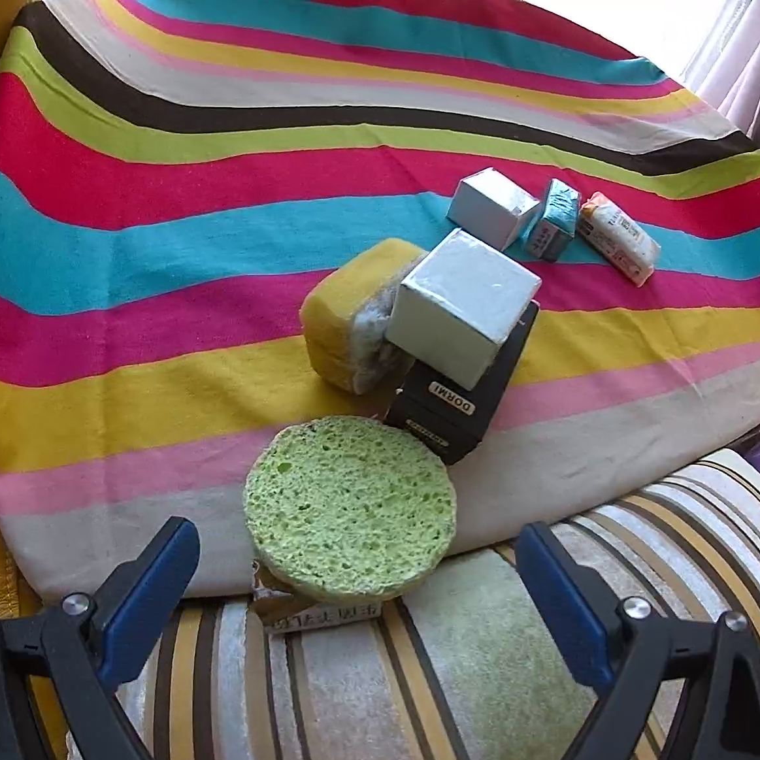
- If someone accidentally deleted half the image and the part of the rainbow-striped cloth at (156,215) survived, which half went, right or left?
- right
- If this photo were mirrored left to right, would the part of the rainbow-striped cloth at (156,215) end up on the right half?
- yes
